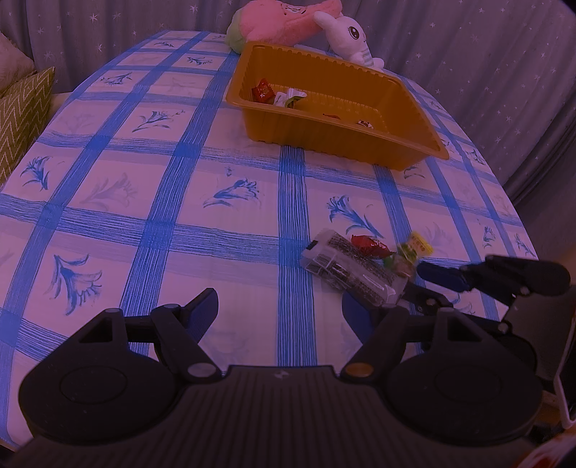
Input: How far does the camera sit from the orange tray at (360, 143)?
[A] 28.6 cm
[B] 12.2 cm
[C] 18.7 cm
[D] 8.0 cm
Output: A
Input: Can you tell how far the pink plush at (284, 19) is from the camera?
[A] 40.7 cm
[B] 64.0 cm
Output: A
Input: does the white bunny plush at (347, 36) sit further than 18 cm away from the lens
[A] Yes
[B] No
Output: A
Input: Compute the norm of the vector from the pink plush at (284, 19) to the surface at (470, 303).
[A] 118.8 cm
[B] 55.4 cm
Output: B
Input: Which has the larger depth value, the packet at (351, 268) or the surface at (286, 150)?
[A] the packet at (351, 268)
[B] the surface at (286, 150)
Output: B
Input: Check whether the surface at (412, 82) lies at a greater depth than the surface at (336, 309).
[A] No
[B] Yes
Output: B
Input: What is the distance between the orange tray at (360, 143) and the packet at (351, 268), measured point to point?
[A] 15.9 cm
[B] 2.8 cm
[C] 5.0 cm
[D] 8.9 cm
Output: A
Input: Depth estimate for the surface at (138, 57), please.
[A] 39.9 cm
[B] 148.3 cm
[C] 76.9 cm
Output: A
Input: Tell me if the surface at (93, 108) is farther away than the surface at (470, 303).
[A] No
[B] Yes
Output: B
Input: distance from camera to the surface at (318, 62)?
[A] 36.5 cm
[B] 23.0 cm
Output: A
